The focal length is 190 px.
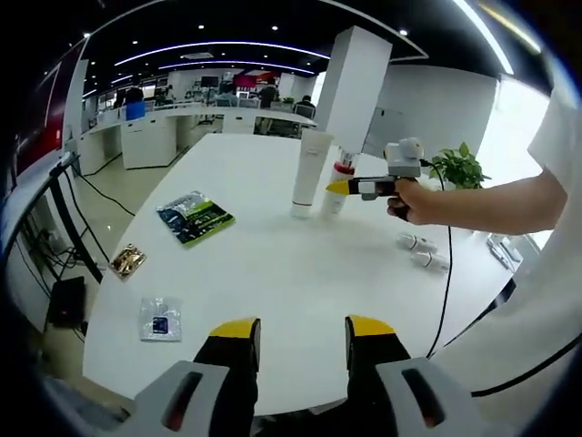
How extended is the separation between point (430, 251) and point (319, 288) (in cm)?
32.5

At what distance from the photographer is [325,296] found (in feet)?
0.89

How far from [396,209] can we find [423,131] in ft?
9.52

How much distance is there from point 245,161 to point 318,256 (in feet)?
1.51

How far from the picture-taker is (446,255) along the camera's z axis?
43.4 centimetres

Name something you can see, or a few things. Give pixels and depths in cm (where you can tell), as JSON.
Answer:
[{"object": "small brown packet", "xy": [125, 259]}, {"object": "green plant", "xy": [456, 168], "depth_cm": 73.6}, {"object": "clear bag", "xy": [159, 319]}, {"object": "white table", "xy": [273, 264], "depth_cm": 29.9}, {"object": "pump bottle", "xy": [336, 205], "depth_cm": 41.3}, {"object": "tall white tube", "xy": [309, 173], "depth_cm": 35.8}]

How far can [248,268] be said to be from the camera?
283 millimetres

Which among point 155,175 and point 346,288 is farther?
point 155,175

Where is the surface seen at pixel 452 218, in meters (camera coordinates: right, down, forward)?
(0.254, -0.021, 0.245)

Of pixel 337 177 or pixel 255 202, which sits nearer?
pixel 337 177

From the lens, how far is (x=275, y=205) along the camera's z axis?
17.21 inches

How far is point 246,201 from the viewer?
425 mm

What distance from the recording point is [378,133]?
3.09 metres

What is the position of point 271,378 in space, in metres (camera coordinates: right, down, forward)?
(-0.031, 0.162, 0.164)

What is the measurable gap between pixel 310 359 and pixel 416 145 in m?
0.36

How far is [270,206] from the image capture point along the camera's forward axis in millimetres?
428

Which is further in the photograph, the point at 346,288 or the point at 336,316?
the point at 346,288

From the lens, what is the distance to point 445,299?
29.8 centimetres
